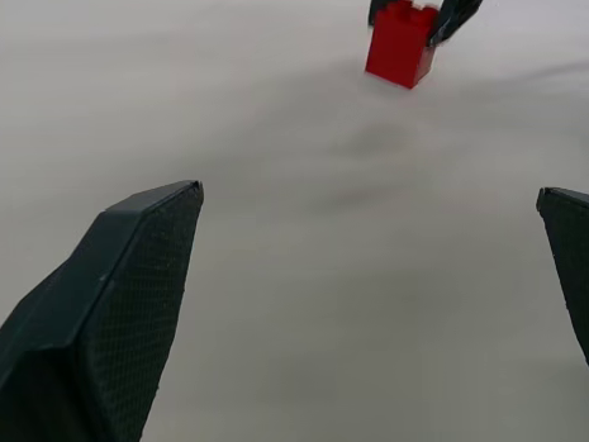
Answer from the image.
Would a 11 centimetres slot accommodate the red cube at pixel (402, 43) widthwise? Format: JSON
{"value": true}
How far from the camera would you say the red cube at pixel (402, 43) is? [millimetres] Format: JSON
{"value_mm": 342}
